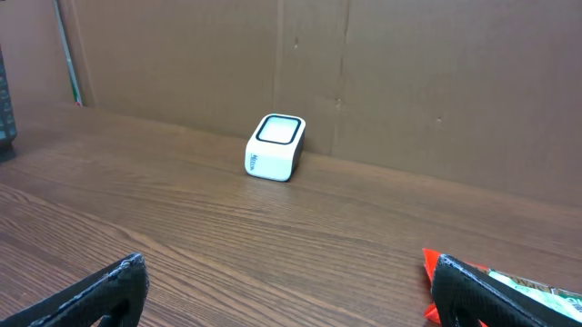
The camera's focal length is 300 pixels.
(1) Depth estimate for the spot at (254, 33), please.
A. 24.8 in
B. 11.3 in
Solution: A
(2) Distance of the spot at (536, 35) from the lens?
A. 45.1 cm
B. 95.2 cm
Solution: A
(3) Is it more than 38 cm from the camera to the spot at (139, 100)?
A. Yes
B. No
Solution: A
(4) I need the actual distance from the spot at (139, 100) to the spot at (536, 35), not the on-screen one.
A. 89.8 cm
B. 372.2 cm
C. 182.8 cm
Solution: A
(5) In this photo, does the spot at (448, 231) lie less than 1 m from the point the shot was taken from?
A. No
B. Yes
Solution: B
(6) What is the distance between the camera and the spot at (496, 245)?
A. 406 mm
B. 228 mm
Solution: A
